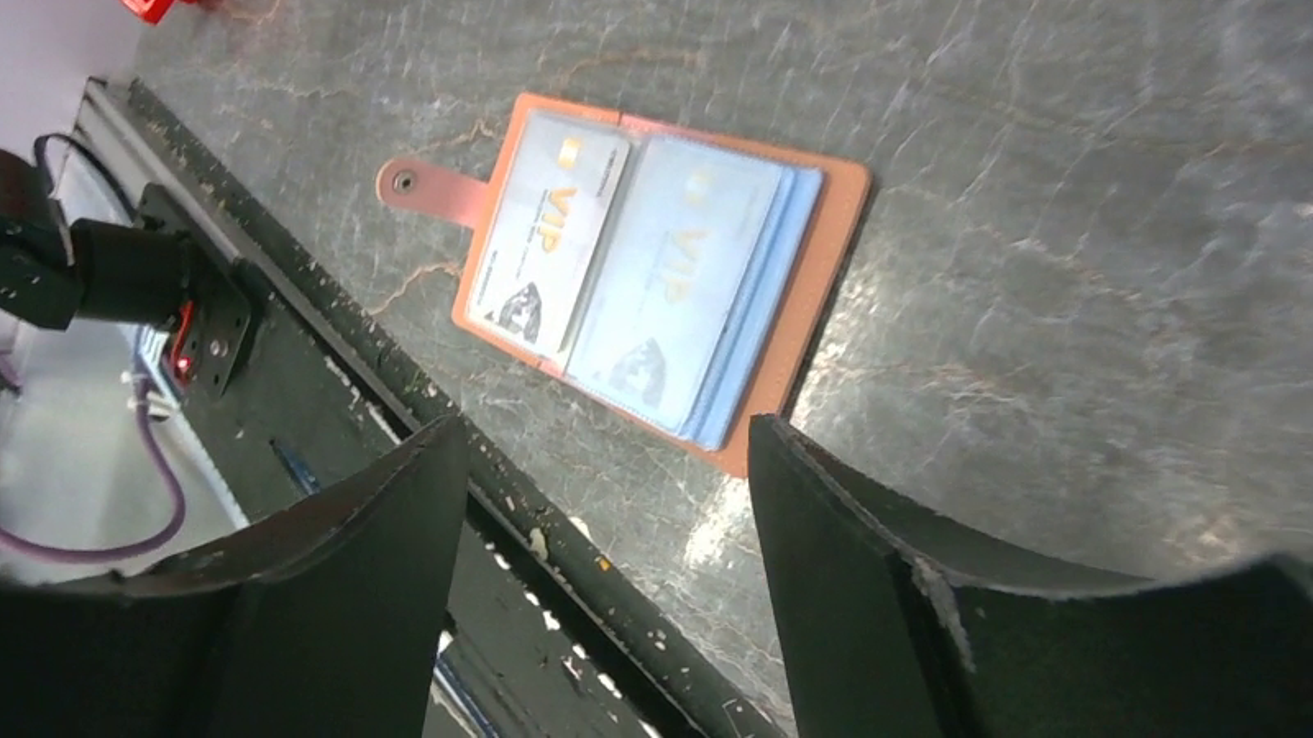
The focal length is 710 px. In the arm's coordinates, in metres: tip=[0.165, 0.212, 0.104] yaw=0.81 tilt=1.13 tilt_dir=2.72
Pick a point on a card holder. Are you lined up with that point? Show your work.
Card holder: pixel (662, 238)
Where the gripper would land if it went straight down: (784, 433)
Gap right in the image ~ -0.038 m
Gap up in the image ~ 0.067 m
Image right, in the arm's axes = (cos(yaw), sin(yaw)) = (cos(0.81), sin(0.81)) = (0.689, 0.724)
Image up, in the arm's axes = (-sin(yaw), cos(yaw)) = (-0.724, 0.689)
Move = gap right * image right + gap up * image up = -0.038 * (0.689, 0.724) + 0.067 * (-0.724, 0.689) = (-0.075, 0.019) m
Target = tip + move = (0.165, 0.212) + (-0.075, 0.019) = (0.090, 0.231) m
Length of the move = sqrt((-0.075)**2 + 0.019**2) = 0.077 m
Lined up (within 0.02 m)? 0.077 >= 0.02, so no
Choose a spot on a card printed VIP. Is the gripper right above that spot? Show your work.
Card printed VIP: pixel (571, 154)
Where the gripper would land if it went straight down: (784, 433)
Gap right in the image ~ -0.079 m
Gap up in the image ~ 0.109 m
Image right, in the arm's axes = (cos(yaw), sin(yaw)) = (cos(0.81), sin(0.81)) = (0.689, 0.724)
Image up, in the arm's axes = (-sin(yaw), cos(yaw)) = (-0.724, 0.689)
Move = gap right * image right + gap up * image up = -0.079 * (0.689, 0.724) + 0.109 * (-0.724, 0.689) = (-0.133, 0.018) m
Target = tip + move = (0.165, 0.212) + (-0.133, 0.018) = (0.032, 0.230) m
Length of the move = sqrt((-0.133)**2 + 0.018**2) = 0.134 m
Lined up (within 0.02 m)? 0.134 >= 0.02, so no
